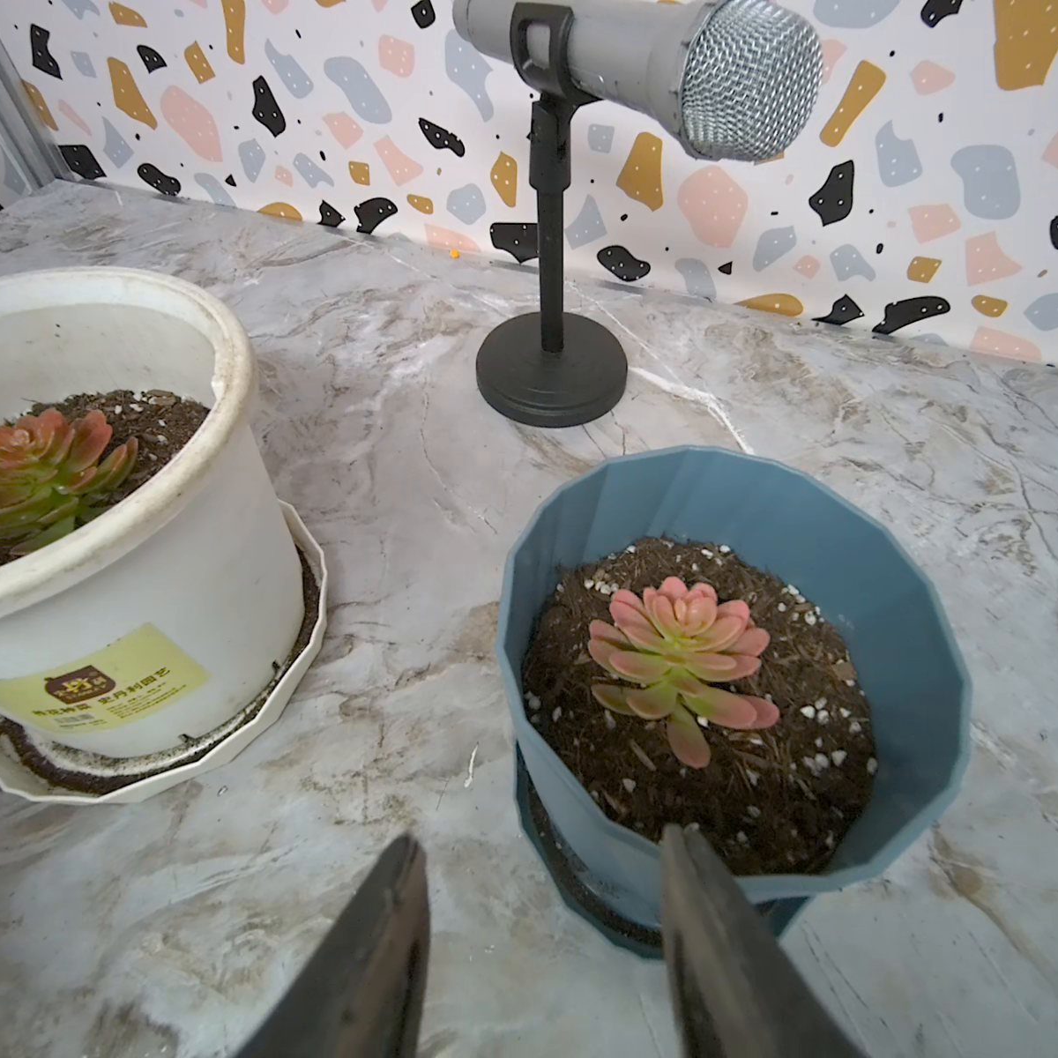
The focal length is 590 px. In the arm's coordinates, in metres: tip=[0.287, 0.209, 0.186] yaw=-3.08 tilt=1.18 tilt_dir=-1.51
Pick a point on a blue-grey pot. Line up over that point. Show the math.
Blue-grey pot: pixel (906, 587)
Spot straight below the gripper: (551, 990)
Error right in the picture ~ 0.115 m
Error up in the picture ~ 0.089 m
Picture right, in the arm's axes = (cos(yaw), sin(yaw)) = (cos(-3.08), sin(-3.08)) = (-0.998, -0.062)
Picture up, in the arm's axes = (-sin(yaw), cos(yaw)) = (0.062, -0.998)
Move = error right * picture right + error up * picture up = 0.115 * (-0.998, -0.062) + 0.089 * (0.062, -0.998) = (-0.109, -0.096) m
New position = tip + move = (0.287, 0.209) + (-0.109, -0.096) = (0.178, 0.113) m
Length of the move = sqrt((-0.109)**2 + (-0.096)**2) = 0.145 m
Lined up already (within 0.02 m)? 0.145 >= 0.02, so no
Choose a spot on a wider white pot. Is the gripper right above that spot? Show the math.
Wider white pot: pixel (154, 587)
Spot straight below the gripper: (551, 990)
Error right in the picture ~ -0.136 m
Error up in the picture ~ 0.093 m
Picture right, in the arm's axes = (cos(yaw), sin(yaw)) = (cos(-3.08), sin(-3.08)) = (-0.998, -0.062)
Picture up, in the arm's axes = (-sin(yaw), cos(yaw)) = (0.062, -0.998)
Move = error right * picture right + error up * picture up = -0.136 * (-0.998, -0.062) + 0.093 * (0.062, -0.998) = (0.141, -0.084) m
New position = tip + move = (0.287, 0.209) + (0.141, -0.084) = (0.428, 0.125) m
Length of the move = sqrt(0.141**2 + (-0.084)**2) = 0.164 m
Lined up (within 0.02 m)? 0.164 >= 0.02, so no
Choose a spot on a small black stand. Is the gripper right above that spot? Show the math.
Small black stand: pixel (552, 248)
Spot straight below the gripper: (551, 990)
Error right in the picture ~ 0.000 m
Error up in the picture ~ 0.334 m
Picture right, in the arm's axes = (cos(yaw), sin(yaw)) = (cos(-3.08), sin(-3.08)) = (-0.998, -0.062)
Picture up, in the arm's axes = (-sin(yaw), cos(yaw)) = (0.062, -0.998)
Move = error right * picture right + error up * picture up = 0.000 * (-0.998, -0.062) + 0.334 * (0.062, -0.998) = (0.021, -0.333) m
New position = tip + move = (0.287, 0.209) + (0.021, -0.333) = (0.308, -0.124) m
Length of the move = sqrt(0.021**2 + (-0.333)**2) = 0.334 m
Lined up (within 0.02 m)? 0.334 >= 0.02, so no
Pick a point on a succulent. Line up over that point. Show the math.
Succulent: pixel (677, 659)
Spot straight below the gripper: (551, 990)
Error right in the picture ~ 0.042 m
Error up in the picture ~ 0.075 m
Picture right, in the arm's axes = (cos(yaw), sin(yaw)) = (cos(-3.08), sin(-3.08)) = (-0.998, -0.062)
Picture up, in the arm's axes = (-sin(yaw), cos(yaw)) = (0.062, -0.998)
Move = error right * picture right + error up * picture up = 0.042 * (-0.998, -0.062) + 0.075 * (0.062, -0.998) = (-0.037, -0.077) m
New position = tip + move = (0.287, 0.209) + (-0.037, -0.077) = (0.250, 0.132) m
Length of the move = sqrt((-0.037)**2 + (-0.077)**2) = 0.085 m
Lined up already (within 0.02 m)? 0.085 >= 0.02, so no
